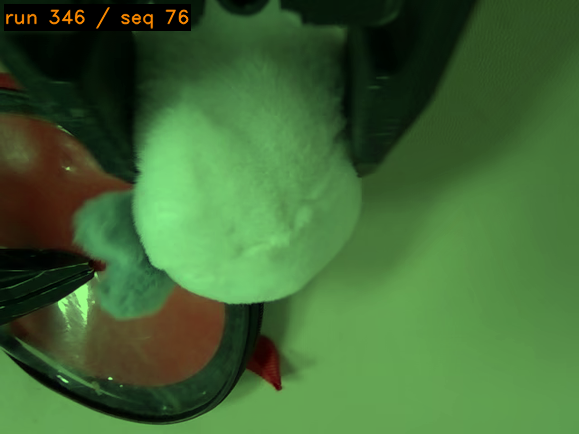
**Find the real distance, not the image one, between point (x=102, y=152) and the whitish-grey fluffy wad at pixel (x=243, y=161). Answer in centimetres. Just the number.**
3.1

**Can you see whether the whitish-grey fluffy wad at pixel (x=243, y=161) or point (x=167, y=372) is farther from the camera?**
point (x=167, y=372)

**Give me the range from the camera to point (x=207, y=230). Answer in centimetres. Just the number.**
7.7

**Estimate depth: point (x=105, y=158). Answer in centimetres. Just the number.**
7.6

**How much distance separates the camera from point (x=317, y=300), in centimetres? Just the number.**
14.8

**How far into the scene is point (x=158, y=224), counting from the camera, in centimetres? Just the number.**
7.9

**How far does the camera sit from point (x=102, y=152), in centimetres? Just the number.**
7.4

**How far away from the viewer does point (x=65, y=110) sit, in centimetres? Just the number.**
6.5

